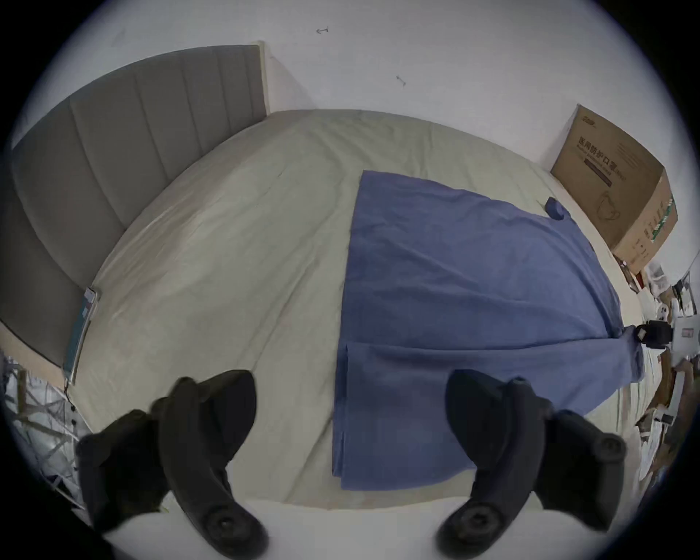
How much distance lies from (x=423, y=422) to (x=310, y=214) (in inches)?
10.06

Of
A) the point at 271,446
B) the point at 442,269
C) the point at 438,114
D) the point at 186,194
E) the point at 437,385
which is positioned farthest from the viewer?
the point at 438,114

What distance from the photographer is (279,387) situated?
5.61 inches

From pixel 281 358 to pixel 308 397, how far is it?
39mm

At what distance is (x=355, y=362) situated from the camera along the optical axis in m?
0.157

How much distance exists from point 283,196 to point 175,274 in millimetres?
183

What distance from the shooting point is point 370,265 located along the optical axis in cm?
21.4

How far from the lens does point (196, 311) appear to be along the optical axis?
0.172 meters

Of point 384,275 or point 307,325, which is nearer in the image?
point 307,325

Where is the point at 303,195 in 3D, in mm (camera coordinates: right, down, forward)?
(-68, -125, 281)

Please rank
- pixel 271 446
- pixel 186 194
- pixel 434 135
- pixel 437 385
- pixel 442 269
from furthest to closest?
pixel 434 135, pixel 186 194, pixel 442 269, pixel 437 385, pixel 271 446

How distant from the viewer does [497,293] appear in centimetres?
20.3

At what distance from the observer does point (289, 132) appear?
0.475 metres

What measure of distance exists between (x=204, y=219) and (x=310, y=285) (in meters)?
0.209

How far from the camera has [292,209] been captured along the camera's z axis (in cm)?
26.1

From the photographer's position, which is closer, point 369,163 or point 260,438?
point 260,438

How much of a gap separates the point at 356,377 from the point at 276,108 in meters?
1.099

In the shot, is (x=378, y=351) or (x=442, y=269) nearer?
(x=378, y=351)

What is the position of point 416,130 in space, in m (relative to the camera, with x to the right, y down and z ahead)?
(0.217, -0.493, 0.542)

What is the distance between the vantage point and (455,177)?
0.356m

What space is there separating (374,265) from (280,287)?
97 millimetres

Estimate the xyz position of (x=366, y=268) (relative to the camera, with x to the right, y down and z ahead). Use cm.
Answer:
(1.6, -1.2, 21.0)

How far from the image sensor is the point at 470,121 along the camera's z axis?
25.49 inches
